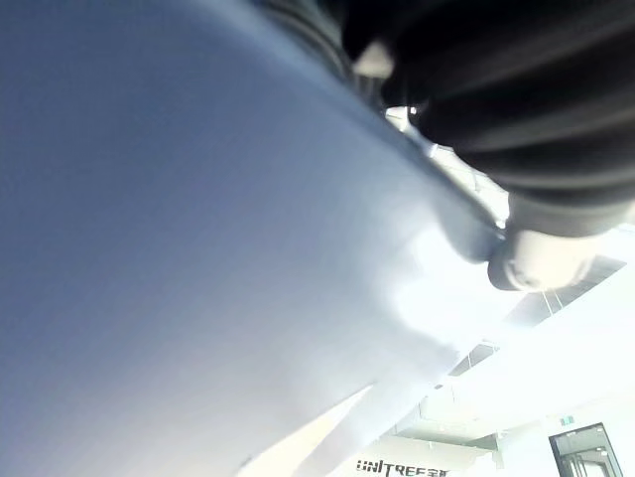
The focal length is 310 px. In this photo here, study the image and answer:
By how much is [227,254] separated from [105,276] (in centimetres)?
2.4

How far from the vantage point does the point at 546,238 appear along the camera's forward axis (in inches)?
3.47

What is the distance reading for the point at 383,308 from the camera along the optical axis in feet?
0.328

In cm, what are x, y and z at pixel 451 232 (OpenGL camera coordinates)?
(3.9, 0.7, -9.5)

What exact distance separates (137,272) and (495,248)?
0.342 ft

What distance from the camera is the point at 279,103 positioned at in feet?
0.202

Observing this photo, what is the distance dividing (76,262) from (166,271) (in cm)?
1.5

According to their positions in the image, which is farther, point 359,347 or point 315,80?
point 359,347

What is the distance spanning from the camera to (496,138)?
0.066 metres

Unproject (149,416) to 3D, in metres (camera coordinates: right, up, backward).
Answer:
(-0.049, -0.045, -0.087)

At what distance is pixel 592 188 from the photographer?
6.7cm

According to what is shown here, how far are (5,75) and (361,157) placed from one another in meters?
0.063

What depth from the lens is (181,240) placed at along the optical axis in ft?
0.215

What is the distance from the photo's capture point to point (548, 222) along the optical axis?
0.083 metres

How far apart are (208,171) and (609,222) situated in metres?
0.093

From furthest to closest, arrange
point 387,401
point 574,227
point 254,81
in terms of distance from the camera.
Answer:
point 387,401 → point 574,227 → point 254,81

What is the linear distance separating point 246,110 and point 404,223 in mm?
49

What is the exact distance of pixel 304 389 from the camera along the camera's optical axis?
103 mm

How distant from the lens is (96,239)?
59 mm

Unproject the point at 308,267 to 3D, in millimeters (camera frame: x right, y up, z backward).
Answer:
(-4, -3, -81)

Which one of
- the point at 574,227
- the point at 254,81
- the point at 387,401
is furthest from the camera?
the point at 387,401

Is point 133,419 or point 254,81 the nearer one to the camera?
point 254,81
